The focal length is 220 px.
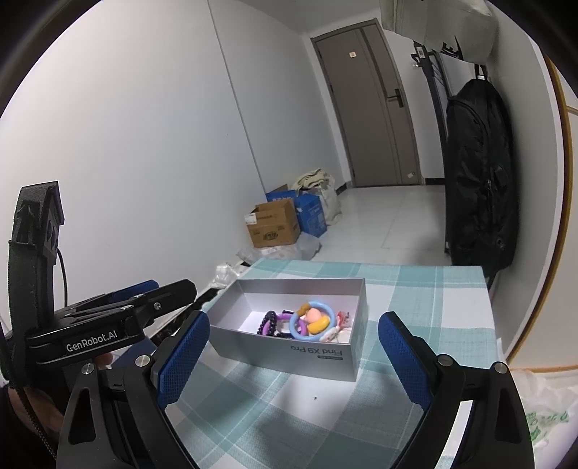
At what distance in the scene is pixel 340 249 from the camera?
1.327 m

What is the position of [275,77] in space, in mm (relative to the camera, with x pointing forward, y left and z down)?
(1442, 165, -1450)

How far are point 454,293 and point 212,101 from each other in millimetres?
1410

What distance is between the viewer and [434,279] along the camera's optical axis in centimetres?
27.8

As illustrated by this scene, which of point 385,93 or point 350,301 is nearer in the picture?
point 350,301

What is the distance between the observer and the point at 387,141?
6.706 feet

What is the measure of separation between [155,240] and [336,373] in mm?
994

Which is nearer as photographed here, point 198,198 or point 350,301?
point 350,301

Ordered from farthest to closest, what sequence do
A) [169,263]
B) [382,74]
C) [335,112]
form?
1. [335,112]
2. [382,74]
3. [169,263]

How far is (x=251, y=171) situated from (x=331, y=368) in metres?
1.359

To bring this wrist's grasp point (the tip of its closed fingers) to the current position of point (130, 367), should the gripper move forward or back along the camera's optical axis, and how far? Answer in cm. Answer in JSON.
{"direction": "back", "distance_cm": 7.4}

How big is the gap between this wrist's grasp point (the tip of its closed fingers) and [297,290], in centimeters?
15.1

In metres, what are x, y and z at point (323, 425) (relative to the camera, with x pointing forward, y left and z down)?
(0.151, -0.025, 0.155)

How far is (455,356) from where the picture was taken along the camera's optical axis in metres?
0.163

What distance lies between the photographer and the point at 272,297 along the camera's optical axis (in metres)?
0.301

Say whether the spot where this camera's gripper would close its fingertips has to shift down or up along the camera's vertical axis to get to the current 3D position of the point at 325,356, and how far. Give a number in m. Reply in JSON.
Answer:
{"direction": "down", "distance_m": 0.055}

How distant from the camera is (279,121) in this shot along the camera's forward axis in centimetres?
153.7

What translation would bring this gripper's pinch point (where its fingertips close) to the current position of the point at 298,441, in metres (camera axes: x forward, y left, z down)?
(0.011, -0.002, 0.130)

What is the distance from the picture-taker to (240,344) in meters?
0.219

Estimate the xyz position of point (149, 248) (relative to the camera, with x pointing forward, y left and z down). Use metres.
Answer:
(0.864, 0.668, -0.012)

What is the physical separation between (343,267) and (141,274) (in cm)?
90.5

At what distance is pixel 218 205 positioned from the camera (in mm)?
1165

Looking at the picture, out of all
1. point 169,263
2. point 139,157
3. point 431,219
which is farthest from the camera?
point 431,219

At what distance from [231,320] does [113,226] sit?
819mm

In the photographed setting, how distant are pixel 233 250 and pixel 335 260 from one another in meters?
0.591

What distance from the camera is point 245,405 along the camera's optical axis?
7.32 inches

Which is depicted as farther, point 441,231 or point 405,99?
point 405,99
